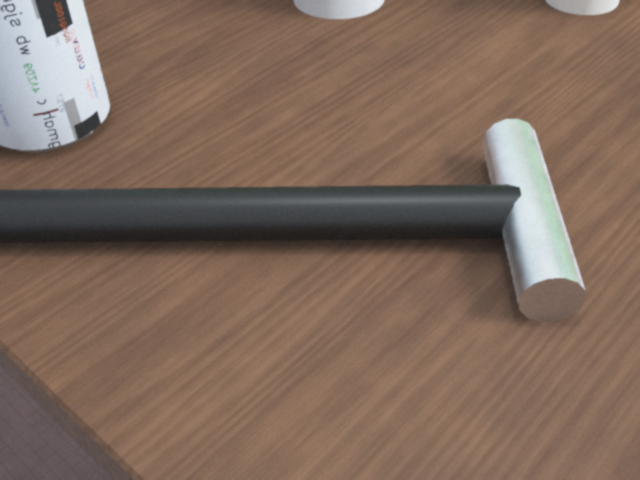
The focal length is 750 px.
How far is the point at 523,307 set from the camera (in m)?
0.308

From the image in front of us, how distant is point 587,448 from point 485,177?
0.157 metres

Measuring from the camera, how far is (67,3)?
14.64 inches

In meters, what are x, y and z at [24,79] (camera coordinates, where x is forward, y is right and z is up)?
(0.376, -0.148, 0.080)

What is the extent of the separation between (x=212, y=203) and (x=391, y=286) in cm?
8.8

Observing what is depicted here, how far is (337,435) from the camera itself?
0.911ft

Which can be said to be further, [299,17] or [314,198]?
[299,17]

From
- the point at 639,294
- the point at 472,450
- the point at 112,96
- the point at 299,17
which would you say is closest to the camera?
the point at 472,450

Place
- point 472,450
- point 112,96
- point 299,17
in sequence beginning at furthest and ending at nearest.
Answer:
1. point 299,17
2. point 112,96
3. point 472,450

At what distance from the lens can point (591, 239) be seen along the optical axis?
349 mm

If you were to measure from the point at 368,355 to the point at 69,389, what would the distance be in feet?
0.392

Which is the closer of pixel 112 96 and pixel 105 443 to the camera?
pixel 105 443

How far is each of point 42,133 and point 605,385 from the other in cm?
30.1

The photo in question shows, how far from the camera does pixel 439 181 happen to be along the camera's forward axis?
15.09 inches

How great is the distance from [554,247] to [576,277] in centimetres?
1.6

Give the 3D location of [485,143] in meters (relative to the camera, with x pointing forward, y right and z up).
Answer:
(0.379, 0.083, 0.049)

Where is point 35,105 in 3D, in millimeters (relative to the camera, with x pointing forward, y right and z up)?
(387, -147, 69)

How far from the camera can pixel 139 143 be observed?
0.416 metres

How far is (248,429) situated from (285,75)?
0.823 feet

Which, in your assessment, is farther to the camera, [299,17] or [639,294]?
[299,17]

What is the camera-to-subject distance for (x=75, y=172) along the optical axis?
399 millimetres

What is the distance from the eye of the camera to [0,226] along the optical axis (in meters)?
0.343

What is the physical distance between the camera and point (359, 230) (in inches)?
13.32
